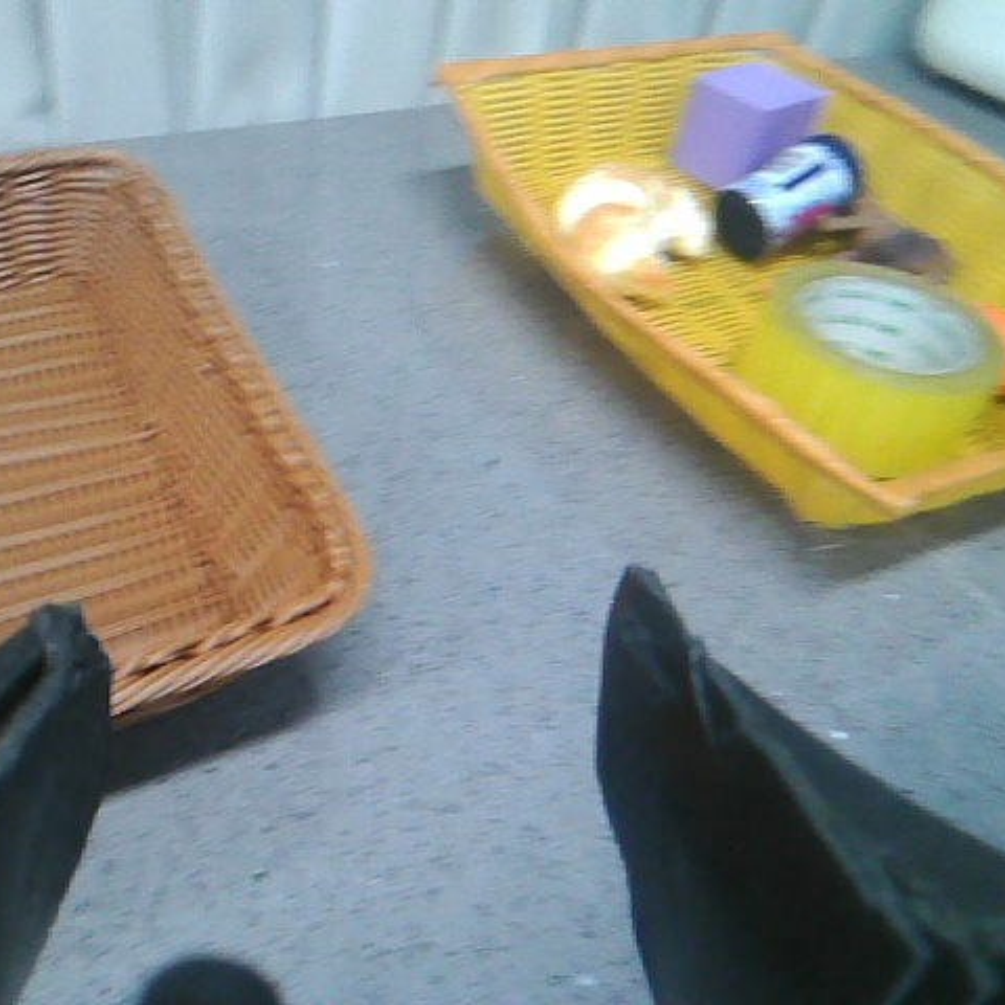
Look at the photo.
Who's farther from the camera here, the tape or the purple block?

purple block

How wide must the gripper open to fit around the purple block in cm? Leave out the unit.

6.7

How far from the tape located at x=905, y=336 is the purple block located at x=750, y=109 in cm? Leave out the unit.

19.4

